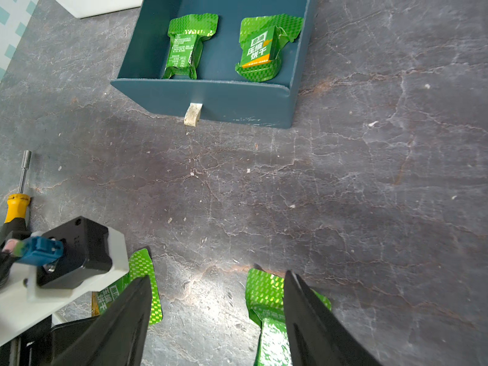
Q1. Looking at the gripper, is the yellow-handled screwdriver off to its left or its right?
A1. Left

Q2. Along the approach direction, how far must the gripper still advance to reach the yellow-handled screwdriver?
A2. Approx. 204 mm

